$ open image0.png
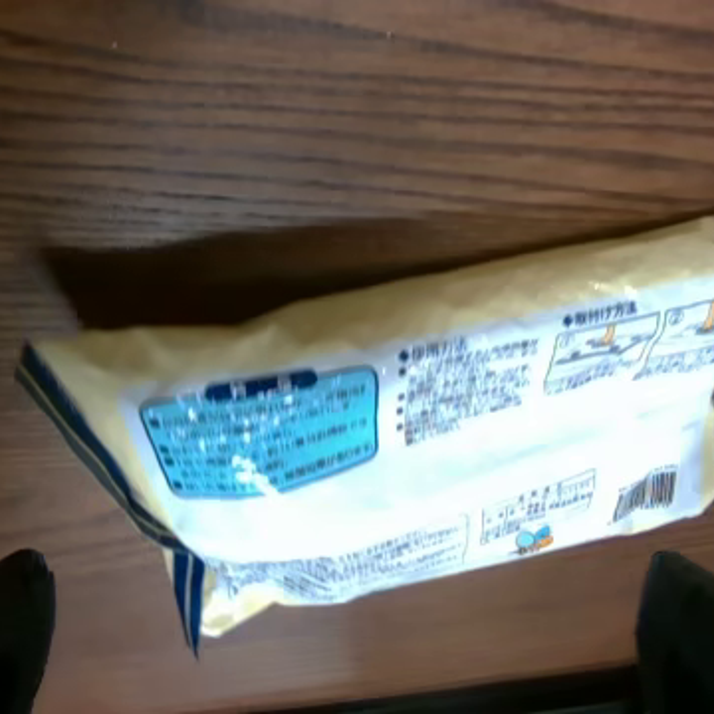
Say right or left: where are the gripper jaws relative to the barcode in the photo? left
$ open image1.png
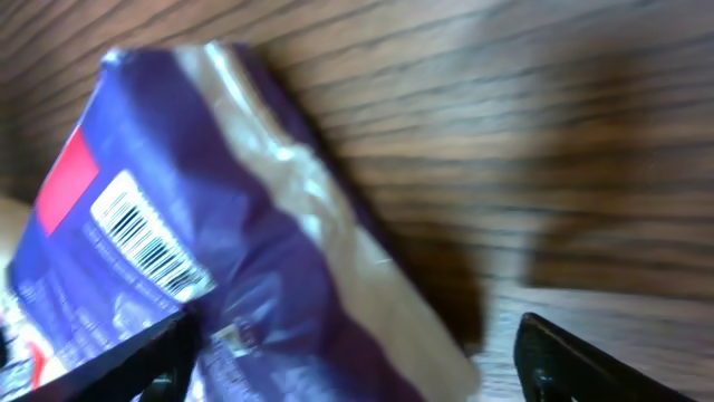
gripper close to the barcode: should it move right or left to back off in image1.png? right
